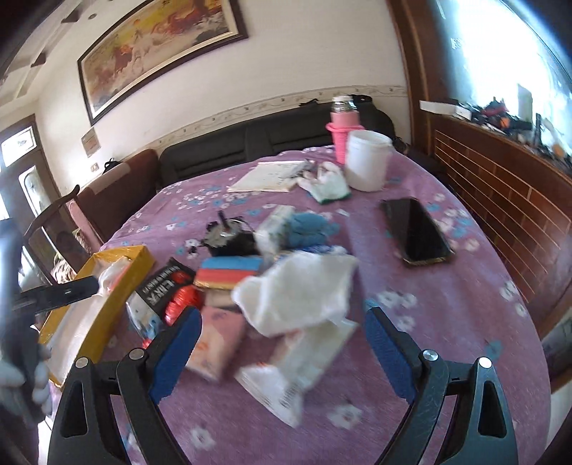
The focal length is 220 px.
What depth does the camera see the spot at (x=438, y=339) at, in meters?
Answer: Around 0.164m.
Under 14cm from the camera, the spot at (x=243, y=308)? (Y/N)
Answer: N
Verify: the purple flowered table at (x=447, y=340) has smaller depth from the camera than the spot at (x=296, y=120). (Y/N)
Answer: Y
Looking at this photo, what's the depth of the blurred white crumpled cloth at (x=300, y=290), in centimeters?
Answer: The depth is 18.4cm.
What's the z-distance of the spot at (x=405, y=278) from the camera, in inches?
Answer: Somewhere near 9.2in.
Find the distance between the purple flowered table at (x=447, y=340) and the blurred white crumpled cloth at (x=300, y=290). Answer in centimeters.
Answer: It comes to 16.1cm.
